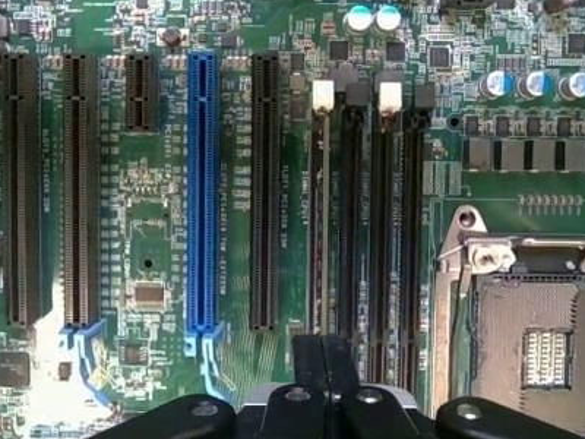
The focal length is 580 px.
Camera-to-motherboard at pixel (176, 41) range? 18.8 cm
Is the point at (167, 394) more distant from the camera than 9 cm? yes
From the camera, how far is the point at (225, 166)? 19.4 cm
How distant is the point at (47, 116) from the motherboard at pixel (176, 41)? 5.1 cm
